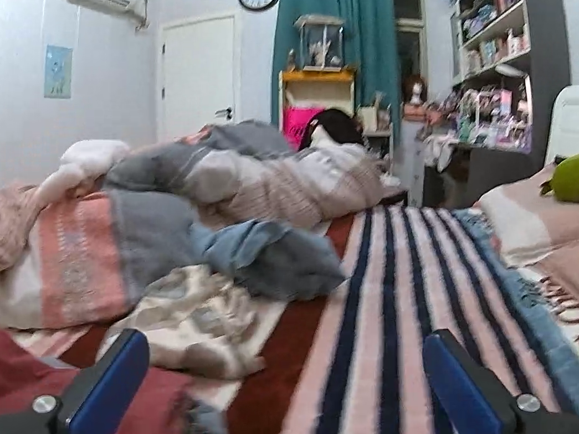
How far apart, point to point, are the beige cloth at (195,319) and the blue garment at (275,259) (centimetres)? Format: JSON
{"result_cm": 21.2}
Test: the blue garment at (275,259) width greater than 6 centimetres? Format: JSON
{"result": true}
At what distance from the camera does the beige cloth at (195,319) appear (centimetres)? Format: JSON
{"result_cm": 46.5}
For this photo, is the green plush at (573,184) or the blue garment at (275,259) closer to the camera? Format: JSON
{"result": "blue garment"}
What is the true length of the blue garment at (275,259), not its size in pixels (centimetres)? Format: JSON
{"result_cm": 26.0}
